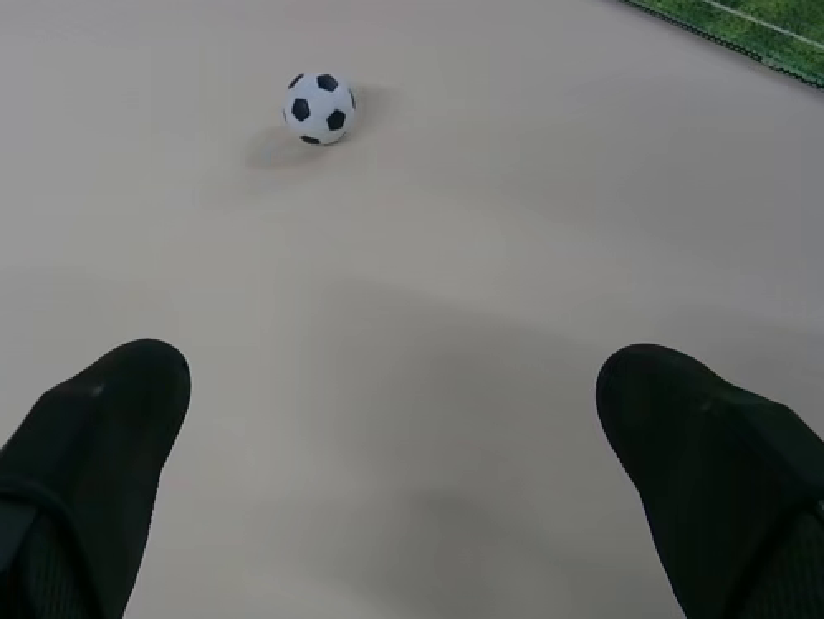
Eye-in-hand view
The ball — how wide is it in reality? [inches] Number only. 1.0
